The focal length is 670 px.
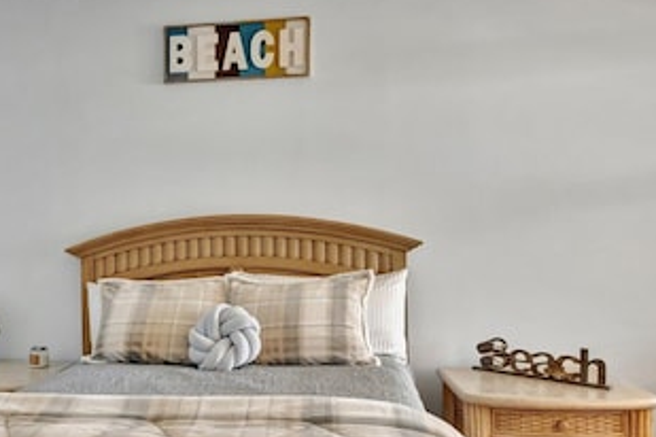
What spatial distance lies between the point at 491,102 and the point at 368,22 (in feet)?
2.21

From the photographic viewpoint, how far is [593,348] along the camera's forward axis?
3.15 metres

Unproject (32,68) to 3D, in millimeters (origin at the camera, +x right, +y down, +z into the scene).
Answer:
(-1522, -776, 3273)

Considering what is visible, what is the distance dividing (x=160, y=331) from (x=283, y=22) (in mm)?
1592

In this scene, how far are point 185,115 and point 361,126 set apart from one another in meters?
0.86

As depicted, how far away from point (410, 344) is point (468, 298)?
0.33m

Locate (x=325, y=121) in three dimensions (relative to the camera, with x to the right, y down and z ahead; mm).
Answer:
(-27, -455, 3234)

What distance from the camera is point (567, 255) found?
10.4ft

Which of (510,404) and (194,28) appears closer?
(510,404)

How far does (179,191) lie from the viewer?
10.6 ft

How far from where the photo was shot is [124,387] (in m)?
2.17

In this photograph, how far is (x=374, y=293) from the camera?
291 cm

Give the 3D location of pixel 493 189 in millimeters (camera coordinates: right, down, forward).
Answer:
(725, -124, 3202)

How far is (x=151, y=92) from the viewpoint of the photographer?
3.26 meters

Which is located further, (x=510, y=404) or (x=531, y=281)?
(x=531, y=281)

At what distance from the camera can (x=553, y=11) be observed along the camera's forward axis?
3.22 meters

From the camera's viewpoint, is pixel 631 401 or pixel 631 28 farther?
pixel 631 28

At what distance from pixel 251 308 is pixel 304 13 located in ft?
4.83

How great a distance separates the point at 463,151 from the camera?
3.22 meters

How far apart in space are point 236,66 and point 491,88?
1.17 metres

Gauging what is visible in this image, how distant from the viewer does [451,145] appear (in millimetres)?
3218
